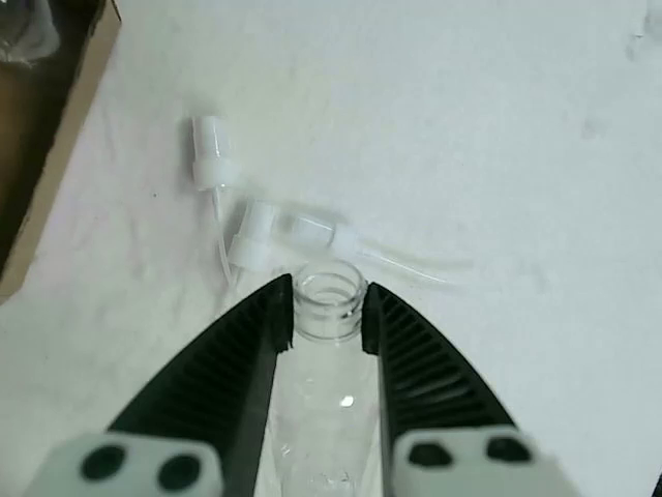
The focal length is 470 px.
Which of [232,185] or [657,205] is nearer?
[232,185]

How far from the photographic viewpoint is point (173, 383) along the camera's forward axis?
9.6 centimetres

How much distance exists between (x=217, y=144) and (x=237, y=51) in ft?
0.186

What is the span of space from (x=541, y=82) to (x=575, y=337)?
0.649ft

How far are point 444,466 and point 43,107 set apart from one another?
0.871ft

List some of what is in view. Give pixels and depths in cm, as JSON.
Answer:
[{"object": "loose spray tops", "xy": [266, 230], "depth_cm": 27.8}]

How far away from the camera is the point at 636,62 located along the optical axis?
1.221 feet

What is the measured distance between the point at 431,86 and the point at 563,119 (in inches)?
4.60

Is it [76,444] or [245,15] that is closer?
[76,444]

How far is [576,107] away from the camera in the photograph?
36.2cm

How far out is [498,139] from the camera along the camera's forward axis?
0.342 meters

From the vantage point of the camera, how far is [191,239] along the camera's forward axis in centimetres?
27.7

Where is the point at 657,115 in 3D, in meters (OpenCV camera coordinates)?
(0.272, -0.104, 0.385)

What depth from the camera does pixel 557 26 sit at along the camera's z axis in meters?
0.347

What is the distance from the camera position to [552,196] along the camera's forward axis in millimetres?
364

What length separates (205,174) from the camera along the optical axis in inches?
10.64

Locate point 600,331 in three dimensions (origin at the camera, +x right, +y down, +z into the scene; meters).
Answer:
(0.221, 0.072, 0.379)

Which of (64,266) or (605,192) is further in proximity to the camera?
(605,192)
